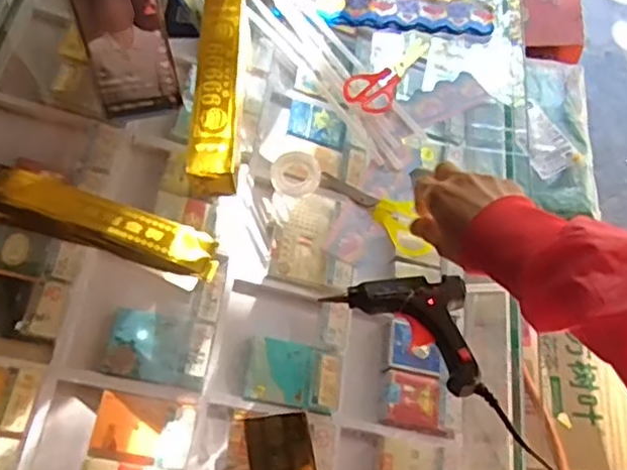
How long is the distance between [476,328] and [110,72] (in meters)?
0.482

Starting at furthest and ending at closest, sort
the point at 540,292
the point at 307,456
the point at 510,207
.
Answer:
the point at 510,207, the point at 540,292, the point at 307,456

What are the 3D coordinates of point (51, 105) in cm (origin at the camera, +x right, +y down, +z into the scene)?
(-28.3, -14.1, 73.4)

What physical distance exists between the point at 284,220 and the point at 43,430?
317 millimetres

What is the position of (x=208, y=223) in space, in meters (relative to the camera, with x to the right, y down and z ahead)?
(-0.111, -0.013, 0.711)

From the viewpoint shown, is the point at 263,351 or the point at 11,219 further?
the point at 263,351

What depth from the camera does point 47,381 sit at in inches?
24.32

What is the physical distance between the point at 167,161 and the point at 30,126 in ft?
0.471

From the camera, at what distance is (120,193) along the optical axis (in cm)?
69.7

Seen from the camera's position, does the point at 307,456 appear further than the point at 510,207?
No

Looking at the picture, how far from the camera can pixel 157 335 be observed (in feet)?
2.172

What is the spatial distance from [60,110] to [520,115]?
599mm

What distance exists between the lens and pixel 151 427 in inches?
24.25

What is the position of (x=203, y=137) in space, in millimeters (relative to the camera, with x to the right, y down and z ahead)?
(-100, -89, 609)

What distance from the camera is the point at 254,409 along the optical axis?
0.662 meters

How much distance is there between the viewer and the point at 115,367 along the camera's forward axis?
636 millimetres

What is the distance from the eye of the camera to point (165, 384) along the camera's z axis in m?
0.653

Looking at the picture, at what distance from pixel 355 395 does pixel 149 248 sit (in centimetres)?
26.6

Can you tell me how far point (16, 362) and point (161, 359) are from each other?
126 millimetres

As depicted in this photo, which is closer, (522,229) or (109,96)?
(522,229)

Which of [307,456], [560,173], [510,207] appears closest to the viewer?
[307,456]

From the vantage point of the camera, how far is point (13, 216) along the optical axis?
1.997ft

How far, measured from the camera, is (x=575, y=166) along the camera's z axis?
892 millimetres
